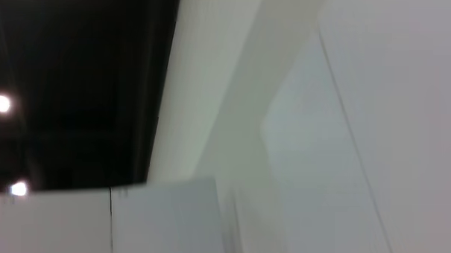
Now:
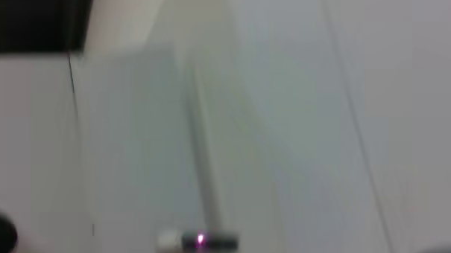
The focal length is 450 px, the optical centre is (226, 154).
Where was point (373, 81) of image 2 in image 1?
[425, 244]
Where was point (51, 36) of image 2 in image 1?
[120, 154]
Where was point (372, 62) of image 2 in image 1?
[421, 219]
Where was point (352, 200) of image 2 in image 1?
out of view
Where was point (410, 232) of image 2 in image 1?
out of view
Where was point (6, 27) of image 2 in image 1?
[79, 148]
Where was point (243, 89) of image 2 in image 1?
[279, 227]
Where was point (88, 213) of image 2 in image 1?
out of view
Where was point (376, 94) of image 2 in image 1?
out of view
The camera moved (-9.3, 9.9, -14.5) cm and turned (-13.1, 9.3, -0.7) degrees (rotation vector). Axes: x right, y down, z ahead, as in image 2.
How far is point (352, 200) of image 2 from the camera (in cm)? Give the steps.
In image 1: out of view, so can't triangulate
Estimated depth ≈ 83.6 cm
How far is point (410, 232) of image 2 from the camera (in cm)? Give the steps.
In image 1: out of view, so can't triangulate
Estimated depth ≈ 72.1 cm
